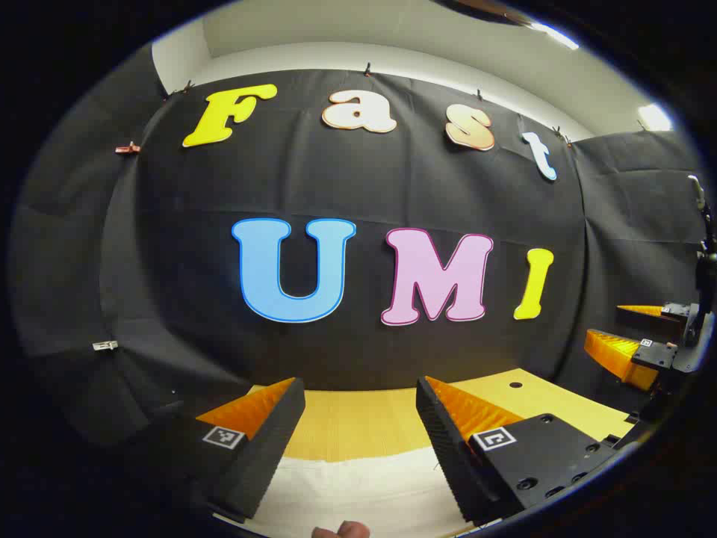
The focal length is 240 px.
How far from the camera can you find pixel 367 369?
574 mm

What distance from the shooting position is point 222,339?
1.694 ft

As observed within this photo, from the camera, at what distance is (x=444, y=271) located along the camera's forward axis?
1.799ft

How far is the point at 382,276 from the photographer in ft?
1.760

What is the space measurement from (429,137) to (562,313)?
31.50 inches

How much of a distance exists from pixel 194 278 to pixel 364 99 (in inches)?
25.34

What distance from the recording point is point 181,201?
44.1 cm

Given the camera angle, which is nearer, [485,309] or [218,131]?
[218,131]

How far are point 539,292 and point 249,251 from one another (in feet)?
2.686

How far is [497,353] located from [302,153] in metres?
0.824

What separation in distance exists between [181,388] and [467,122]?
1.238 metres

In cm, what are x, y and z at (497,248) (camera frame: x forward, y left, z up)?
(56.6, -37.3, 6.5)

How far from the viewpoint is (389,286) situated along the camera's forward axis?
54.2 centimetres

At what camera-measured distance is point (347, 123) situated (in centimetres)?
46.0

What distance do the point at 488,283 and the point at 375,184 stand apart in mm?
412

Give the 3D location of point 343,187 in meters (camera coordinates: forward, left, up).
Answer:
(0.489, 0.034, 0.201)

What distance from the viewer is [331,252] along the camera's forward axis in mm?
505

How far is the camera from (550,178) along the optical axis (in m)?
0.518

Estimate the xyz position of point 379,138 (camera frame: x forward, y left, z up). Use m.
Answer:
(0.478, -0.048, 0.344)
